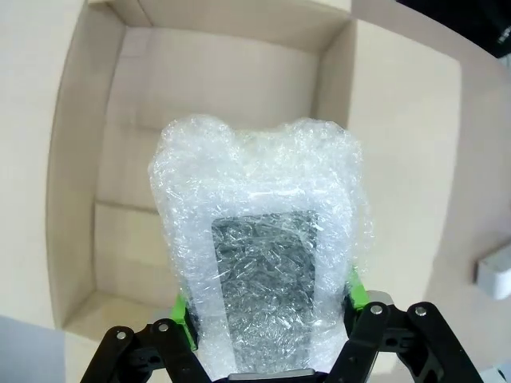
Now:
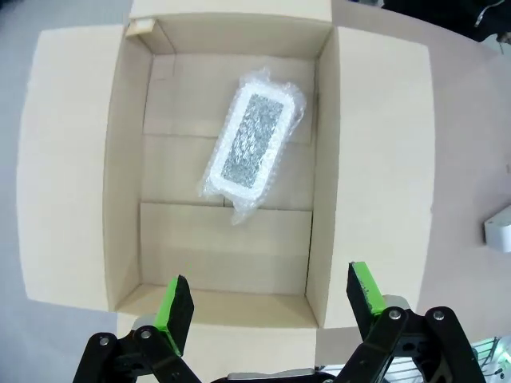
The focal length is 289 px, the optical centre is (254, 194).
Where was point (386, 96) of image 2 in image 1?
[406, 118]
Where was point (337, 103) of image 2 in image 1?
[345, 117]
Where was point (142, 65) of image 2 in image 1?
[111, 38]
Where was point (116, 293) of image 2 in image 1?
[63, 308]
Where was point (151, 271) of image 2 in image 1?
[105, 280]
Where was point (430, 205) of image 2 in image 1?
[434, 253]
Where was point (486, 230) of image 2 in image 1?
[479, 271]
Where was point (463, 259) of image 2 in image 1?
[450, 296]
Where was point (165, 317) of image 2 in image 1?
on the gripper
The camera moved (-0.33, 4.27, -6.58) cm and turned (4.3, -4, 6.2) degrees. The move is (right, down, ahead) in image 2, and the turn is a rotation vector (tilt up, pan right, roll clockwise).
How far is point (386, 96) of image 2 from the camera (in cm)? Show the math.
In image 1: (406, 118)
Lens distortion: too large to triangulate
Depth ≈ 28.3 cm
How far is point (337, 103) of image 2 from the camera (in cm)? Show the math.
In image 1: (345, 117)
Lens distortion: too large to triangulate
Depth ≈ 29.4 cm
